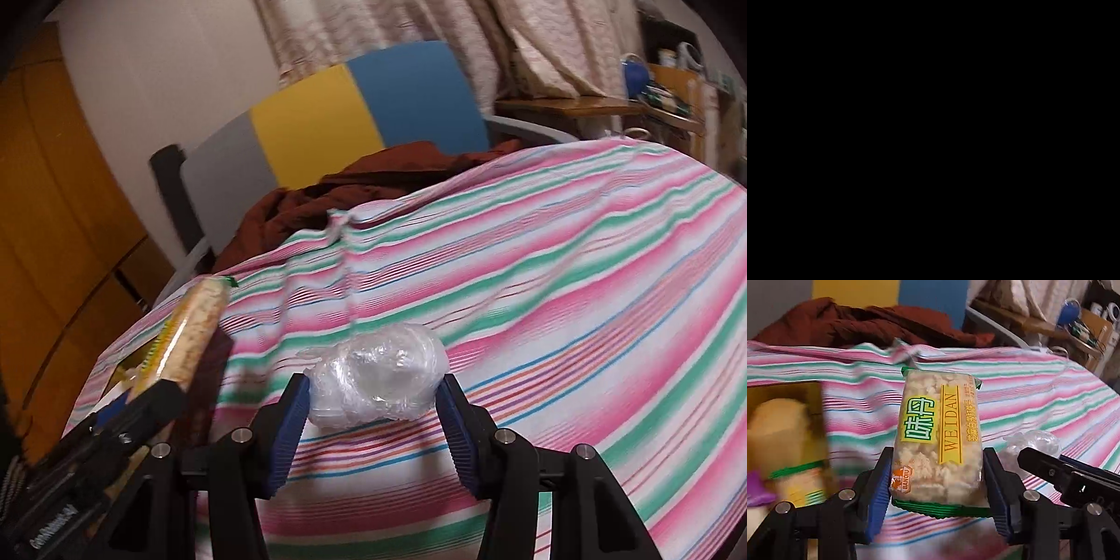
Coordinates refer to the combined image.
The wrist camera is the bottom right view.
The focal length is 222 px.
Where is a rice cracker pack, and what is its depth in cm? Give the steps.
Position in the image: (940, 441)
Opposite edges: (894, 443), (981, 441)
Apparent size = √((981 - 894)² + (443 - 441)²) = 87 px
Actual size ≈ 4.5 cm
Depth = focal length × actual size / apparent size = 222 × 4.5 / 87 = 11.5 cm
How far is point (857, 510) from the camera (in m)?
0.068
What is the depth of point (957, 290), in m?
1.022
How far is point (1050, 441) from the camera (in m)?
0.189
